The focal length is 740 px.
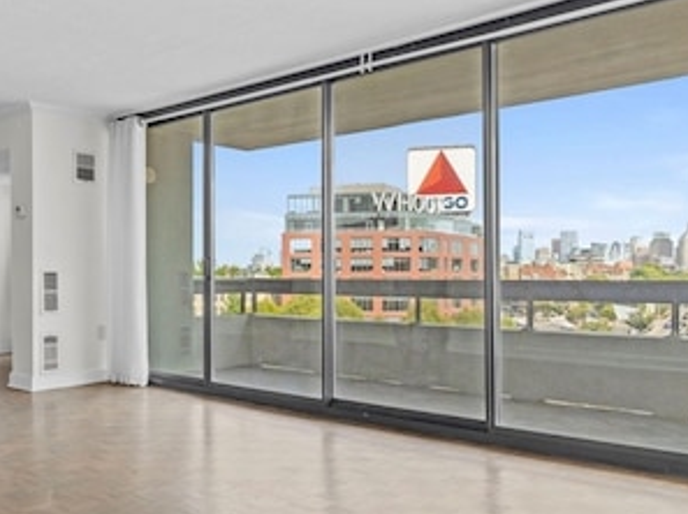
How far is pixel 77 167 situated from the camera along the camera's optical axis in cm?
675

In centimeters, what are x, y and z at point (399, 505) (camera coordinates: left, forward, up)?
(-24, 339, -113)

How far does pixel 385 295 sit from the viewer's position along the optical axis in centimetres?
534

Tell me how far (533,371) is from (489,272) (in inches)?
25.9

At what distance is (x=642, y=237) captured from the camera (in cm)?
432

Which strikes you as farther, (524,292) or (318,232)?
(318,232)

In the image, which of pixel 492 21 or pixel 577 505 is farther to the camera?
pixel 492 21

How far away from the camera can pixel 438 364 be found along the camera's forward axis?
5.08 meters

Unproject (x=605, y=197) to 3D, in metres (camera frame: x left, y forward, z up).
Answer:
(-1.45, 4.47, 0.33)

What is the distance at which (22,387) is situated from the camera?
632cm

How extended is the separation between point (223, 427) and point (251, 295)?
150cm

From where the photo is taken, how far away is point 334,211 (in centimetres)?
565

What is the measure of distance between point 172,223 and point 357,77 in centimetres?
239

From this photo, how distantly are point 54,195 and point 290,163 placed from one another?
2289mm

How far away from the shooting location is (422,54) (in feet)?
16.5

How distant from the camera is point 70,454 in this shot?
13.5 feet

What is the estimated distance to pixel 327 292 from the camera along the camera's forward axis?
5.65 meters

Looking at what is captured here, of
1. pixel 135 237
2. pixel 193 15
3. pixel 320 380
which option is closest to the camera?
pixel 193 15

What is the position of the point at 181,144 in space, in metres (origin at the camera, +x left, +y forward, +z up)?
(1.53, 6.79, 1.05)

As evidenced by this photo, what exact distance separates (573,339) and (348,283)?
5.46ft

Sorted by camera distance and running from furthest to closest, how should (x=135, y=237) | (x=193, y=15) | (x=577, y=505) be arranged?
(x=135, y=237), (x=193, y=15), (x=577, y=505)

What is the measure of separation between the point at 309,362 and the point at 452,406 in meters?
1.32
